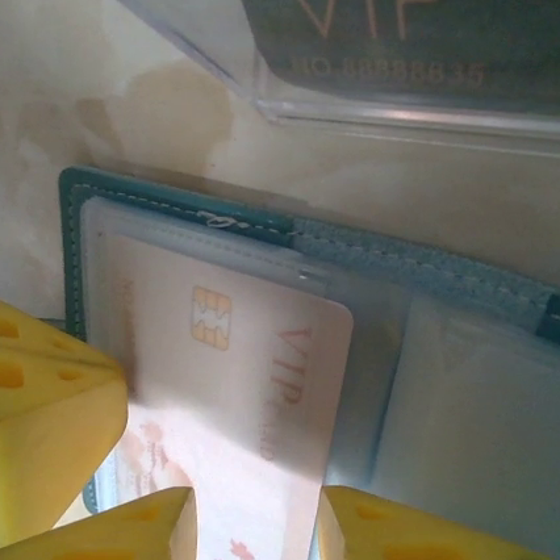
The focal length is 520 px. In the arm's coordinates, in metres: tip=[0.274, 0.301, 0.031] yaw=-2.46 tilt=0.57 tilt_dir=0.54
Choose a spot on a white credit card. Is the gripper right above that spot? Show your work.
White credit card: pixel (233, 356)
Where the gripper would land: (288, 477)
Offset right in the picture ≈ -0.012 m
Offset up in the picture ≈ 0.024 m
Picture right, in the arm's axes = (cos(yaw), sin(yaw)) = (cos(-2.46), sin(-2.46)) = (-0.777, -0.630)
Picture up, in the arm's axes = (-sin(yaw), cos(yaw)) = (0.630, -0.777)
Move = offset right × picture right + offset up × picture up = -0.012 × (-0.777, -0.630) + 0.024 × (0.630, -0.777) = (0.024, -0.011) m
New position = tip + move = (0.274, 0.301) + (0.024, -0.011) = (0.298, 0.290) m
Distance to move = √(0.024² + (-0.011)²) = 0.026 m
Lined up (within 0.02 m)? 0.026 ≥ 0.02, so no
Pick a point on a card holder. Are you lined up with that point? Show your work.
Card holder: pixel (505, 408)
Where the gripper would land: (288, 477)
Offset right in the picture ≈ 0.034 m
Offset up in the picture ≈ 0.025 m
Picture right, in the arm's axes = (cos(yaw), sin(yaw)) = (cos(-2.46), sin(-2.46)) = (-0.777, -0.630)
Picture up, in the arm's axes = (-sin(yaw), cos(yaw)) = (0.630, -0.777)
Move = offset right × picture right + offset up × picture up = 0.034 × (-0.777, -0.630) + 0.025 × (0.630, -0.777) = (-0.011, -0.041) m
New position = tip + move = (0.274, 0.301) + (-0.011, -0.041) = (0.263, 0.260) m
Distance to move = √((-0.011)² + (-0.041)²) = 0.042 m
Lined up (within 0.02 m)? 0.042 ≥ 0.02, so no
